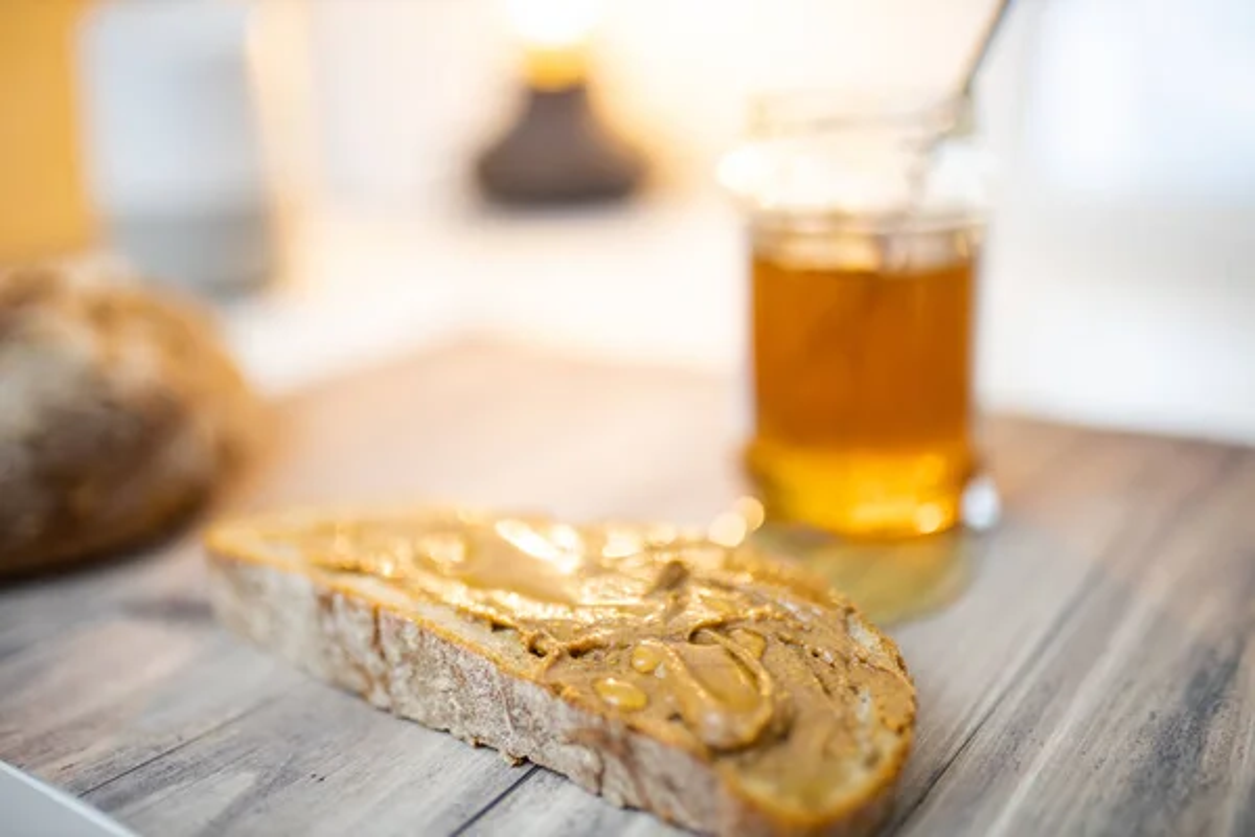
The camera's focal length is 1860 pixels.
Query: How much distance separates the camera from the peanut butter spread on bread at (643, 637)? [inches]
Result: ~16.0in
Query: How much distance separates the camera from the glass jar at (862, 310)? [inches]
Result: ~19.0in
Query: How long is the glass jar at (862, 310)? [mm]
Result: ~116mm
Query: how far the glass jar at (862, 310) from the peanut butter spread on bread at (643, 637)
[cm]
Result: ~12.2cm
